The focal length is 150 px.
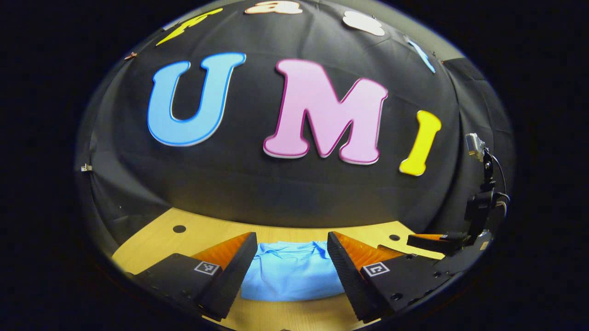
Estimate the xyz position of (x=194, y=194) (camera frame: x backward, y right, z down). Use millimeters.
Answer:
(-410, -347, 98)

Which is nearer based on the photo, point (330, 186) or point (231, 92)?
point (231, 92)

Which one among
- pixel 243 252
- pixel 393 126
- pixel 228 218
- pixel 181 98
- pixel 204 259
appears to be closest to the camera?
pixel 204 259

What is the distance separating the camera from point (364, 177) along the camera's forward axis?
425mm

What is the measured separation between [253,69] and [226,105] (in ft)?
0.420

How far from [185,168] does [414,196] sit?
0.873m

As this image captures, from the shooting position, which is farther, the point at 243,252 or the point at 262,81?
the point at 262,81

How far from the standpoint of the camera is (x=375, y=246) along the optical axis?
1.333 ft

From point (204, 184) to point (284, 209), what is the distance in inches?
10.47

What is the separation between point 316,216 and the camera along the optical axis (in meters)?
0.472

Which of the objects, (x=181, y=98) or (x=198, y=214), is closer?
(x=181, y=98)

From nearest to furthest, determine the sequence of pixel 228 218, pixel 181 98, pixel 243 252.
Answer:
pixel 243 252
pixel 181 98
pixel 228 218

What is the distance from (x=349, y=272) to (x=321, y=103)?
37.8 cm

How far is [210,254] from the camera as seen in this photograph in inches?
3.11

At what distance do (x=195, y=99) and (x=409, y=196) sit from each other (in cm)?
84.4

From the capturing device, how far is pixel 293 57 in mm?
290

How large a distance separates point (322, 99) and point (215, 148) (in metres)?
0.311

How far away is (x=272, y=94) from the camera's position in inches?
12.55

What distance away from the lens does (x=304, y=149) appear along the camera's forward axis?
0.373 m

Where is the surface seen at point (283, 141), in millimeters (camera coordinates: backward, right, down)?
(-361, -34, -76)

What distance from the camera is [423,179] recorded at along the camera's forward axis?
46.4 cm

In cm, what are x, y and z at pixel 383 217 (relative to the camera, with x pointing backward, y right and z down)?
(-51.3, 35.4, 23.1)

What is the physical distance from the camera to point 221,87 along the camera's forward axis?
29.0 cm
